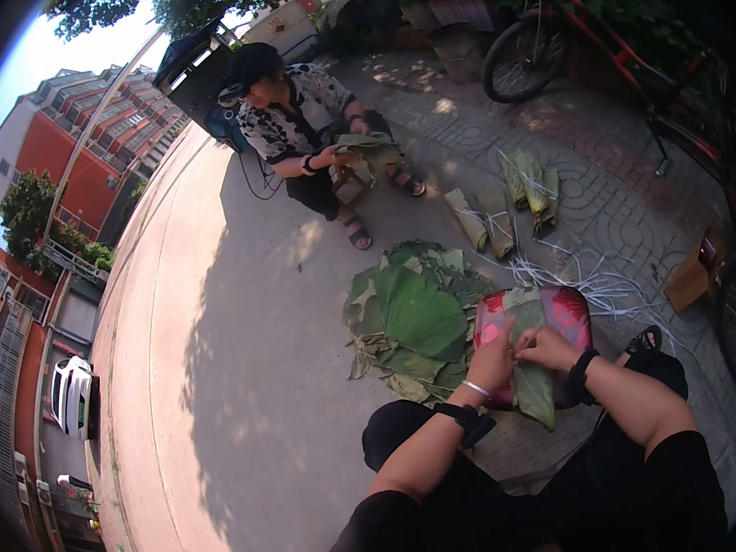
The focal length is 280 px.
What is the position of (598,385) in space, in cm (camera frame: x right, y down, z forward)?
(36.2, 17.1, 30.8)

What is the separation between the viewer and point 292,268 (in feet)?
5.007

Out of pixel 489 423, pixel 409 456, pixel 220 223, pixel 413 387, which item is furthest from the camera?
pixel 220 223

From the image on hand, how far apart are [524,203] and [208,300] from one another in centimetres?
210.8

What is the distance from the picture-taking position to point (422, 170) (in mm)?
1318

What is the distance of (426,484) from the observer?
0.325m

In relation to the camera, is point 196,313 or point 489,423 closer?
point 489,423

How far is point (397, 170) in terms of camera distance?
1.378 m

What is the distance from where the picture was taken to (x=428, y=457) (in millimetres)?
343

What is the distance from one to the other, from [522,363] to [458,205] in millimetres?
776

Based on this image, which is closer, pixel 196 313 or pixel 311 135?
pixel 311 135

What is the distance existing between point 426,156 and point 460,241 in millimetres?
522

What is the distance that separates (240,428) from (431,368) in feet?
3.658

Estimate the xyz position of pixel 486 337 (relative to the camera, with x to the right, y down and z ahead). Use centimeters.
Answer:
(25.8, 13.3, 56.7)

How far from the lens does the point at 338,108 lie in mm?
973

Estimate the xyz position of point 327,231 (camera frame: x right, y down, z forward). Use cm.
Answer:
(-22.1, -24.0, 151.5)

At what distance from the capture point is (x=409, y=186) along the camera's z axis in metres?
1.322

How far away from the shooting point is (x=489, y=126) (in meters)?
1.177

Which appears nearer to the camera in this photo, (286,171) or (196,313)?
(286,171)

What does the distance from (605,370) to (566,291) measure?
23.8 cm

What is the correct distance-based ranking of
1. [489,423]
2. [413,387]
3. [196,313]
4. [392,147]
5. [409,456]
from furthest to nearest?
[196,313]
[413,387]
[392,147]
[489,423]
[409,456]

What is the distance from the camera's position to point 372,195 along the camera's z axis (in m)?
1.430

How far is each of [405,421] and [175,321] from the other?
248.3cm
